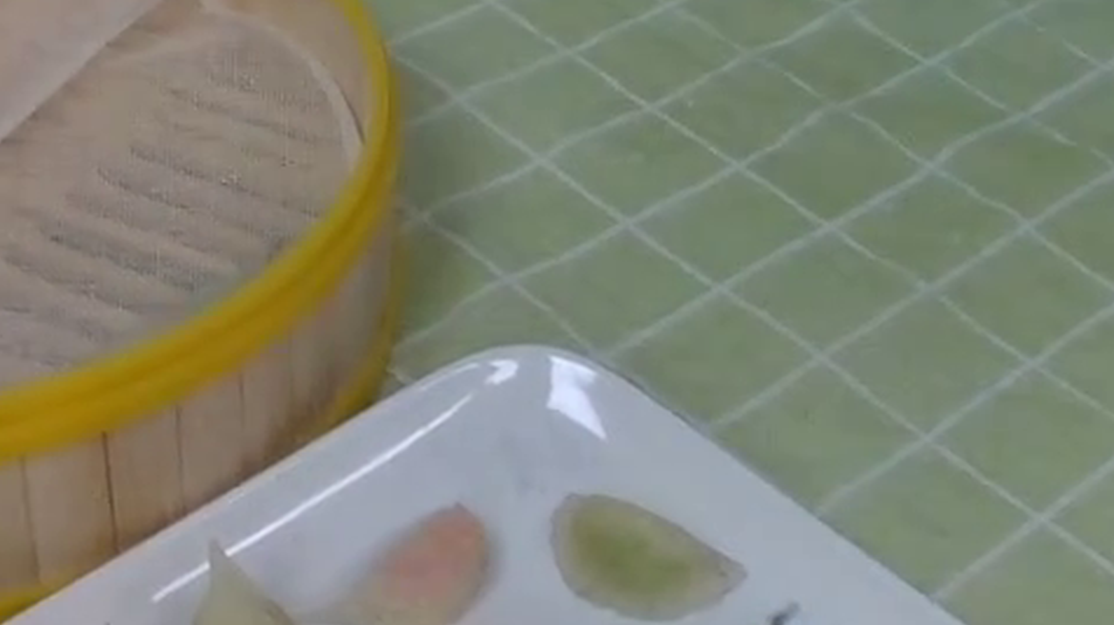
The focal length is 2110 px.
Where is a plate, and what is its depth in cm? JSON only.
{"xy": [520, 431], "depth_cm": 54.4}
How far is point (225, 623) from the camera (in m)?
0.468
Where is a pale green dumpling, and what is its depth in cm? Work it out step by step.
Location: (644, 572)
Edges: (552, 522), (713, 603)
Size in pixels = sqrt((713 - 552)^2 + (603 - 522)^2) = 180 px
Actual size: about 4.6 cm
Distance = focal length * actual size / size in pixels = 2110 * 4.6 / 180 = 53.9 cm
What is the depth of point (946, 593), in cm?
53.7
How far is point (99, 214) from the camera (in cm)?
57.9
